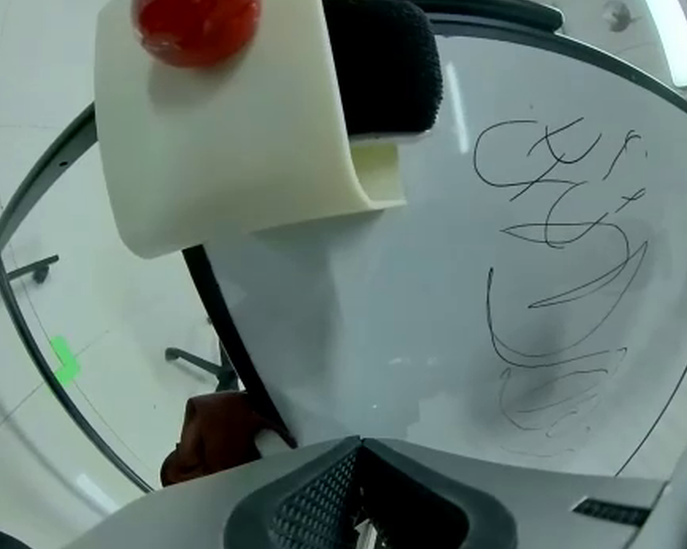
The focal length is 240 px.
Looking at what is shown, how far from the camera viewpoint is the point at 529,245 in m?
0.162

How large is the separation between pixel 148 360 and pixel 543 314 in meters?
1.235

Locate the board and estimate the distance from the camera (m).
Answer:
(560,234), 0.157 m

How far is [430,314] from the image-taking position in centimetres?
18.3

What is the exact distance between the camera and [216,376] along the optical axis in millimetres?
1057

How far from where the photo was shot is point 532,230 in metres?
0.159

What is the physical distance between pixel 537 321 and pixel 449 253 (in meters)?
0.110

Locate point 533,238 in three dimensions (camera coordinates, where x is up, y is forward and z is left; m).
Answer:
(0.034, 0.161, -0.150)

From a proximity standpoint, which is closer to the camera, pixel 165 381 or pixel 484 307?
pixel 484 307

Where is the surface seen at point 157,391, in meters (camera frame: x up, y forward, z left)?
(-0.457, 0.806, 0.795)

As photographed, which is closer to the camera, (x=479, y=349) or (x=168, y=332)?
(x=479, y=349)

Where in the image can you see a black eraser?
(386, 65)

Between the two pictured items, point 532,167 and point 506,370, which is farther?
point 506,370

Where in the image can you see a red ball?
(192, 0)

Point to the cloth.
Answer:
(213, 438)

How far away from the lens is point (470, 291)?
0.176m

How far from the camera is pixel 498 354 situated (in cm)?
18.6

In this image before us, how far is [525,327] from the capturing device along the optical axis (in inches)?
6.99

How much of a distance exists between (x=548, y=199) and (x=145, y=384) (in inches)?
49.06

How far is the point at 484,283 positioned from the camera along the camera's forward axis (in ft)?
0.568

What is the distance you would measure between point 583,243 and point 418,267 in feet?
0.511
